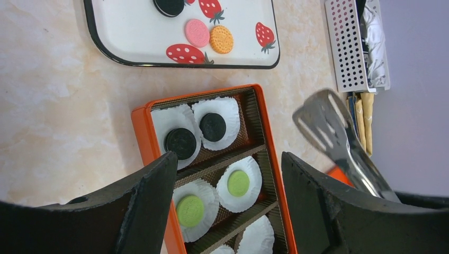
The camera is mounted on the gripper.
What's the straight-line gap from fingertip to the pink cookie near (197, 31), in millimetres? Leave out the unit.
284

What's the forward offset of the white paper cup near (172, 118) from the fingertips along the tool axis, in millimetres? Leave out the unit.
138

Is the orange cookie near (222, 39) less than 160 mm from the gripper's fingertips? Yes or no?
No

You're trying to reach the white paper cup near (172, 118). Move left or right?
left

I'm aiming for the black cookie near (180, 142): left or right from here?
left

What advance is still needed to bring the fingertips level with the black cookie near (180, 142), in millimetres? Leave out the unit.
113

